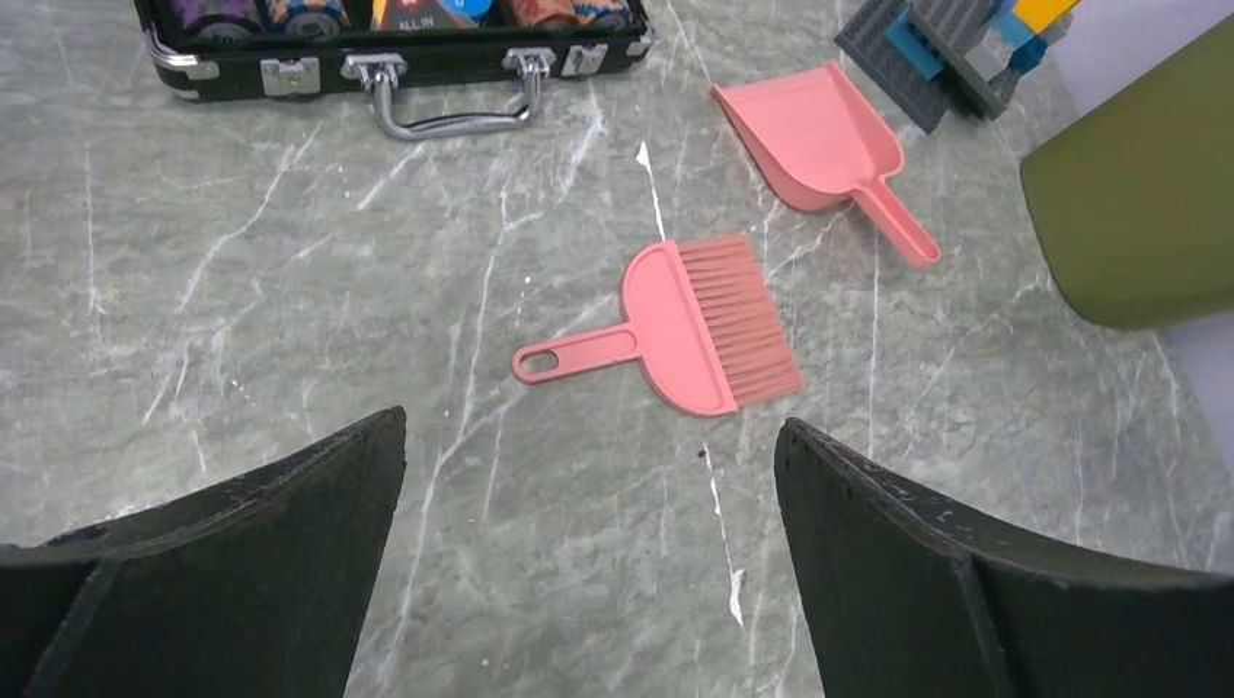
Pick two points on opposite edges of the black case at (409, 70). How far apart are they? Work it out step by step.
Real span ≈ 28.0 cm
Endpoints: (157, 70), (623, 70)
Apparent span = 623 - 157 = 466 px
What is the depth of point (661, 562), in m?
0.36
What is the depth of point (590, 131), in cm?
43.5
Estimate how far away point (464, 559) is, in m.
0.32
